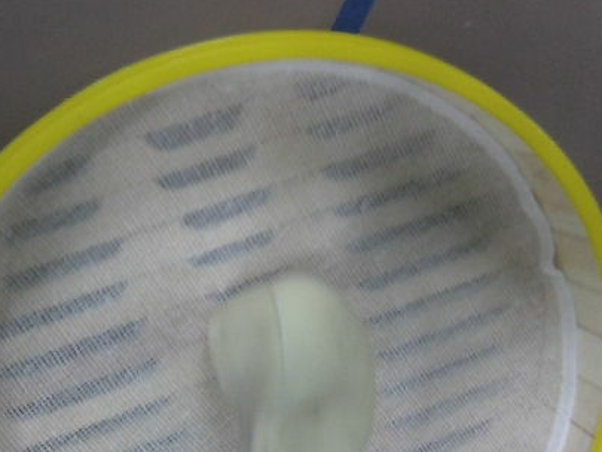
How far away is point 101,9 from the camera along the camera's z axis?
22.0 centimetres

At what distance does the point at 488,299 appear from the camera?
0.843ft

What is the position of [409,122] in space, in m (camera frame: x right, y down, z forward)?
(0.036, -0.034, 0.235)

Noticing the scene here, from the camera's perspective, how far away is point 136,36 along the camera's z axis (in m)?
0.224

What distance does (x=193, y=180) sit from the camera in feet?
0.728

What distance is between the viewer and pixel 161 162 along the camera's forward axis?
0.716 feet

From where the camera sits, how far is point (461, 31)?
10.09 inches

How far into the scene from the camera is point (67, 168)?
0.684ft

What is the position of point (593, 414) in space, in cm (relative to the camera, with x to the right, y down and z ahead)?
(10.1, 6.5, 24.3)

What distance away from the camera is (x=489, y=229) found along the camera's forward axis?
0.252 m

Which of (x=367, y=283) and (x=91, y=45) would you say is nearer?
(x=91, y=45)

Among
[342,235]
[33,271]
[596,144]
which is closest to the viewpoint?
[33,271]

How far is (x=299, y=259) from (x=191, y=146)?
5.3 centimetres

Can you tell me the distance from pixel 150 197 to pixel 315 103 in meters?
0.062

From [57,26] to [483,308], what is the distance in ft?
0.582

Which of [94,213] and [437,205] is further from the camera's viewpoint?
[437,205]

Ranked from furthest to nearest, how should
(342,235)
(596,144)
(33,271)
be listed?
(596,144) > (342,235) > (33,271)

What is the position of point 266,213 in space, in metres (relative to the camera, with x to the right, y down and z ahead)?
(-0.011, -0.004, 0.229)

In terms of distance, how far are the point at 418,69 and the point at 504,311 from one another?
10.1cm

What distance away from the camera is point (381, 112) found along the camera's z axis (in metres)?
0.231

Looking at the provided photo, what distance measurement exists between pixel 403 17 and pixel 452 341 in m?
0.118

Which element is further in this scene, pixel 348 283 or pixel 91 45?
pixel 348 283

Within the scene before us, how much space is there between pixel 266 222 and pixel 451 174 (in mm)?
67
